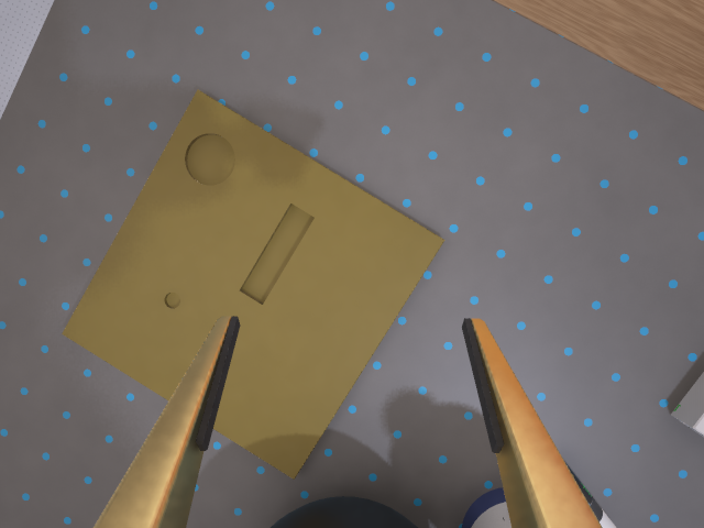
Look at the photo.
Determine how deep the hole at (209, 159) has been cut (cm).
roughly 0.3 centimetres
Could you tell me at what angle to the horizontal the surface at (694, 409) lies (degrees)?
roughly 90°
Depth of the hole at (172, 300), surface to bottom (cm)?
roughly 0.3 centimetres
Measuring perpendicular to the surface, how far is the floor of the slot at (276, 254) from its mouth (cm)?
roughly 0.5 centimetres
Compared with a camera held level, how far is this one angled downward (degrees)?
roughly 85°
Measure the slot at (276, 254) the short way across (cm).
roughly 1.8 centimetres
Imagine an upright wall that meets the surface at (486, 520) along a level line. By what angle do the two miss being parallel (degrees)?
roughly 0°
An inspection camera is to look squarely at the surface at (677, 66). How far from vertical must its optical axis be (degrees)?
roughly 90°
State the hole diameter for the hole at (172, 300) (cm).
roughly 1.1 centimetres
